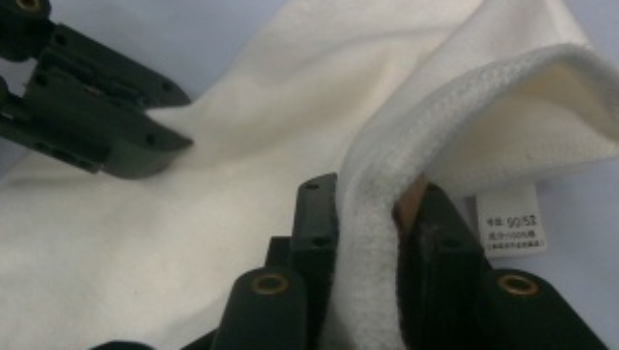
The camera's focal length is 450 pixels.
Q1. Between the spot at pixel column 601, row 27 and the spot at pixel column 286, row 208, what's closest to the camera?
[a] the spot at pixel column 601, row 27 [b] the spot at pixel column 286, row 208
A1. [b] the spot at pixel column 286, row 208

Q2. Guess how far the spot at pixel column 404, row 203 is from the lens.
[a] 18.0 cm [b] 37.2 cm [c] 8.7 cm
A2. [c] 8.7 cm

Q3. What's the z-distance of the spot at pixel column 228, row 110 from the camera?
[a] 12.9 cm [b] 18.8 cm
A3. [a] 12.9 cm

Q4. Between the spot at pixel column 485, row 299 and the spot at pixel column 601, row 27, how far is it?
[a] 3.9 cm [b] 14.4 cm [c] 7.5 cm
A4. [b] 14.4 cm

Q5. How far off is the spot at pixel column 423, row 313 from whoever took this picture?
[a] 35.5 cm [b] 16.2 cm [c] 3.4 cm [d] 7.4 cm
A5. [d] 7.4 cm

